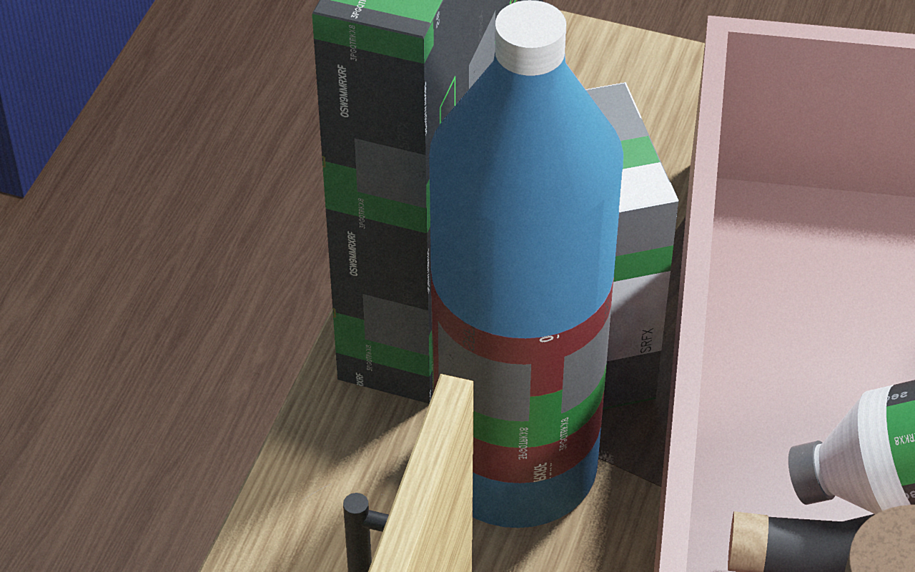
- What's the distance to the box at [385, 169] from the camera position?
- 101.6 cm
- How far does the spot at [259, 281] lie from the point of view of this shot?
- 217.3 cm
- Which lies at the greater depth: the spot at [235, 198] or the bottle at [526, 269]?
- the spot at [235, 198]
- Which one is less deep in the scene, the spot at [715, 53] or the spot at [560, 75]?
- the spot at [560, 75]
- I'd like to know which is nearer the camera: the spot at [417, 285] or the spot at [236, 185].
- the spot at [417, 285]
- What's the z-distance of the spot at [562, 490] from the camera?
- 107.7 cm
